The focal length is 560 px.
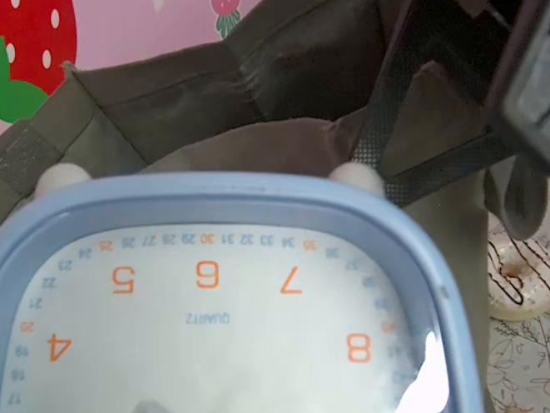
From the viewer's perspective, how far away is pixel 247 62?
1.092ft

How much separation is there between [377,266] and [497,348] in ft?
1.266

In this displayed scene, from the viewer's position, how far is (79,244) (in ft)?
0.310

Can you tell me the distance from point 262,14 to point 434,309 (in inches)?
10.00

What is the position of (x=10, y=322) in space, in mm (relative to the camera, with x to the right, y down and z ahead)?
(-44, 18, 88)

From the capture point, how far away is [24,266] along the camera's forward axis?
90 mm

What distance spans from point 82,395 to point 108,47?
53.3cm

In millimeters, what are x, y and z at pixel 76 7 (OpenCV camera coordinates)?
(-194, -179, 525)

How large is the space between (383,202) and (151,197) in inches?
1.55

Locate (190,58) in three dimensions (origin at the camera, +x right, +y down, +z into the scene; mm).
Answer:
(-52, -81, 327)

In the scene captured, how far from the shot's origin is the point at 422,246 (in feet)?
0.313

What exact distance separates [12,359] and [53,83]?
0.479 m

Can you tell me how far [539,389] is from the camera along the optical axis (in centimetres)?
41.7

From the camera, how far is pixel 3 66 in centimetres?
46.7

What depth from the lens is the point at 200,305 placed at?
9.3cm

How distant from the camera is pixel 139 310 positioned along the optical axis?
92 mm

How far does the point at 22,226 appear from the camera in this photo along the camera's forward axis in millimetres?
89
